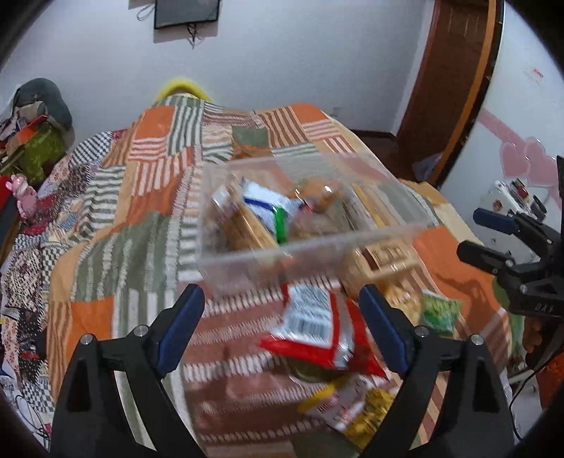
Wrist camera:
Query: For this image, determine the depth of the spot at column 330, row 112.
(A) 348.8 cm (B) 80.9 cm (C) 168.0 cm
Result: (C) 168.0 cm
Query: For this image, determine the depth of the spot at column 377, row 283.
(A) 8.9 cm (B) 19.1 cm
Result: (B) 19.1 cm
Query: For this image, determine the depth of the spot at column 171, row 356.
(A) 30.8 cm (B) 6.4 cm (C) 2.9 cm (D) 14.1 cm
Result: (B) 6.4 cm
